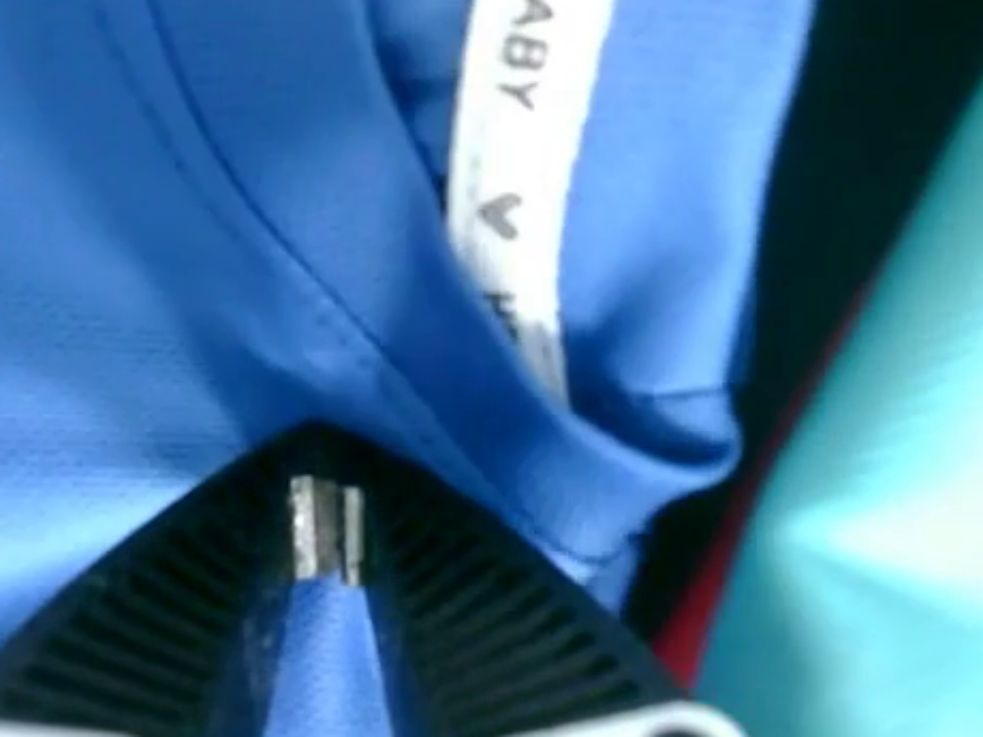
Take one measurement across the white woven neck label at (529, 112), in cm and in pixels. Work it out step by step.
Real span ≈ 1.5 cm
Edge pixels: (455, 102), (584, 120)
Span in the image = √((584 - 455)² + (120 - 102)²) = 130 px
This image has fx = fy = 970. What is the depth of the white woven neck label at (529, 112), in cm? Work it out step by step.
Depth = focal length · real span / span in the image = 970 · 1.5 / 130 = 11.2 cm
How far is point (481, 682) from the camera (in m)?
0.084
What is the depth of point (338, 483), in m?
0.116
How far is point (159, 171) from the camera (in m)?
0.118
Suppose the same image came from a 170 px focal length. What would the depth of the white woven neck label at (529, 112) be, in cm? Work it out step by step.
Depth = focal length · real span / span in the image = 170 · 1.5 / 130 = 2.0 cm
